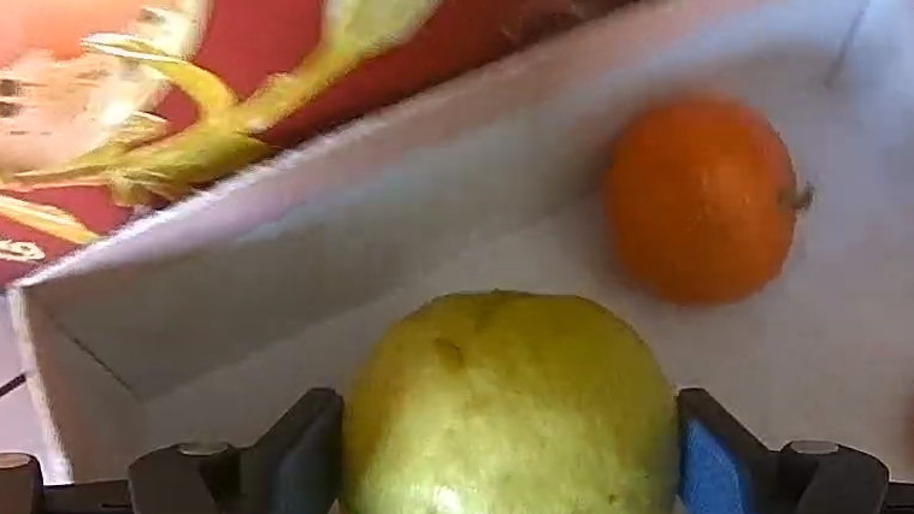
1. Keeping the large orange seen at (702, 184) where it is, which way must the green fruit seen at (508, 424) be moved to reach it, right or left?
Right
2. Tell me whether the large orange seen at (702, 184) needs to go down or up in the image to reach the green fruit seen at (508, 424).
Down
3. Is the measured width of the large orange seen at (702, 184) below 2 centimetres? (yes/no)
No
